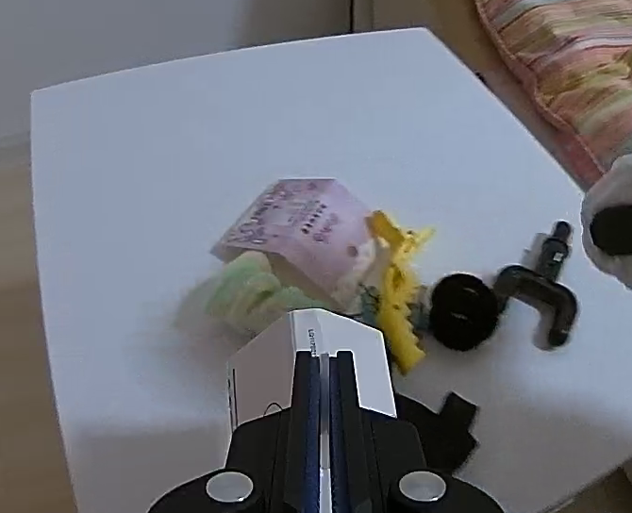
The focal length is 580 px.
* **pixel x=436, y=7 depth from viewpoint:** 744 mm
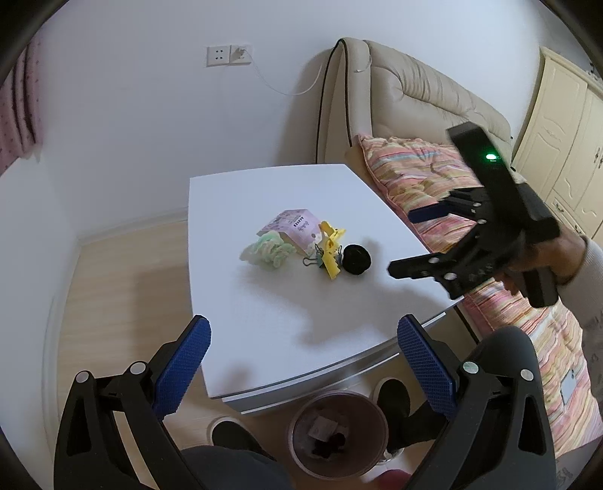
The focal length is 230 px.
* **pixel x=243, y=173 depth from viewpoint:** 425 mm
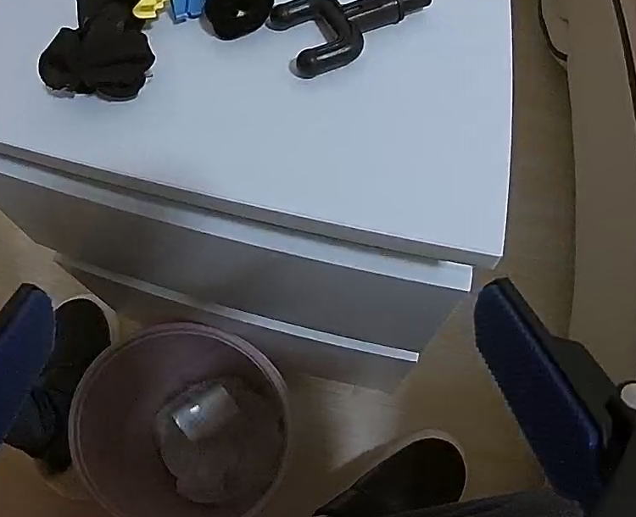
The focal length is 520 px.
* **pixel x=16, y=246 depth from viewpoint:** 770 mm
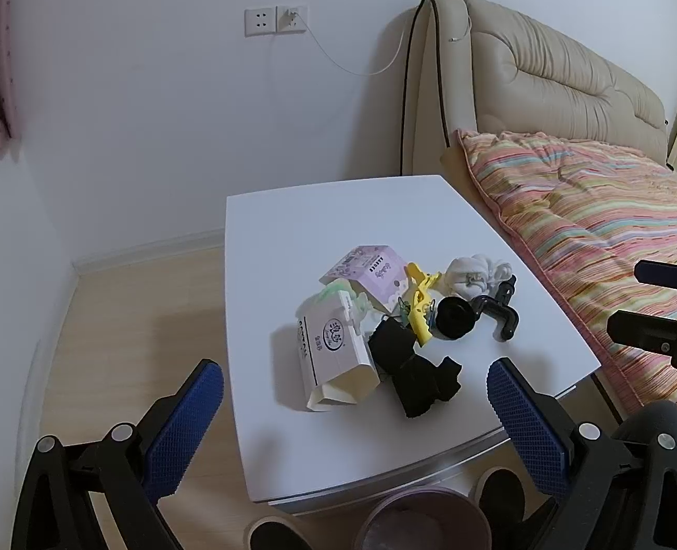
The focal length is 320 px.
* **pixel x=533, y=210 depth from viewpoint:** 567 mm
